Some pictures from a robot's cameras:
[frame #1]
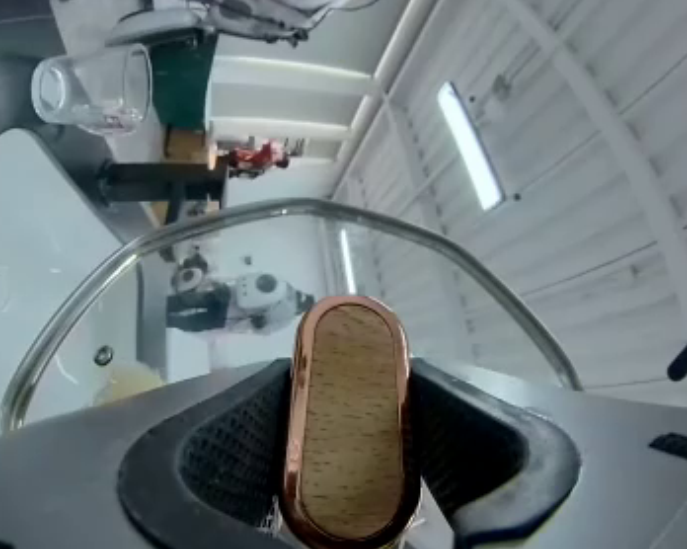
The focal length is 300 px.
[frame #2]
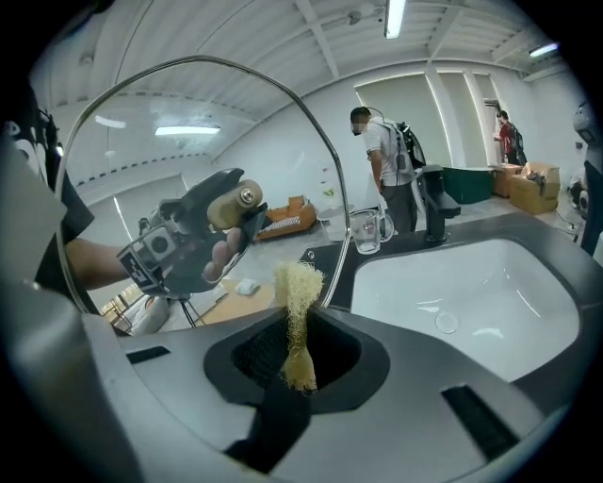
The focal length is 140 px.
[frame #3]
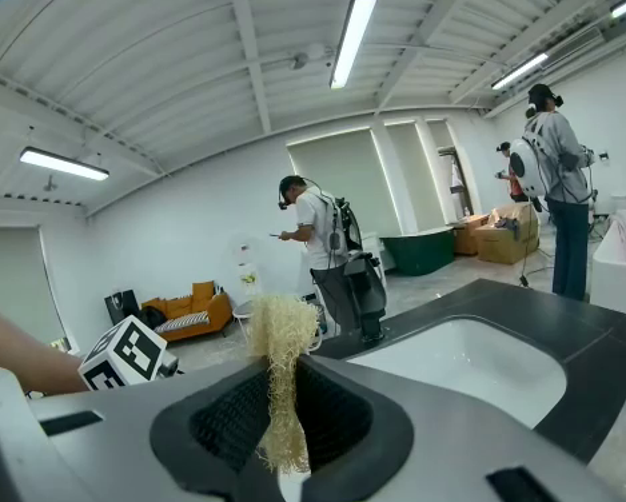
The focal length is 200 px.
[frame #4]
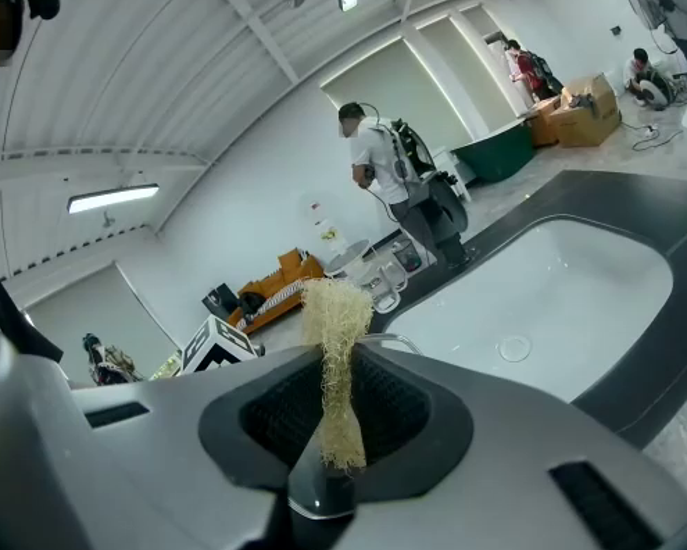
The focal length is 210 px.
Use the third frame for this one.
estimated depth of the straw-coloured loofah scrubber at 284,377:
0.3 ft
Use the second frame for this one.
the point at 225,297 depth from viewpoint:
3.1 ft
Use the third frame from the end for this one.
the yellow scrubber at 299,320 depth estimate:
0.3 ft
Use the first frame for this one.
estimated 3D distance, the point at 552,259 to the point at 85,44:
10.5 ft
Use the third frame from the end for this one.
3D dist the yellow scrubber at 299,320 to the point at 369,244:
1.0 ft
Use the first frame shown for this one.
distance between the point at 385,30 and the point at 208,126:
7.5 ft
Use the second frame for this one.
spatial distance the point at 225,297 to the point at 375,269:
3.4 ft
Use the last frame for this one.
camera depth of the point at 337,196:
9.4 ft
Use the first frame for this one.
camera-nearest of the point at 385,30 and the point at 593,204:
The point at 593,204
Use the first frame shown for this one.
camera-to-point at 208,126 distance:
9.6 ft
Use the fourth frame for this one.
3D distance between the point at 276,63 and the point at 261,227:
7.7 ft
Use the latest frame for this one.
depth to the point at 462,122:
7.8 ft
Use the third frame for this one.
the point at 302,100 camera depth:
8.3 ft
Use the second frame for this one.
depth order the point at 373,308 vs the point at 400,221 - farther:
The point at 400,221
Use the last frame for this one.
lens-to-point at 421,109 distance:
7.7 ft
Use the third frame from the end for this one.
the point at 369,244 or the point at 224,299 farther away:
The point at 224,299
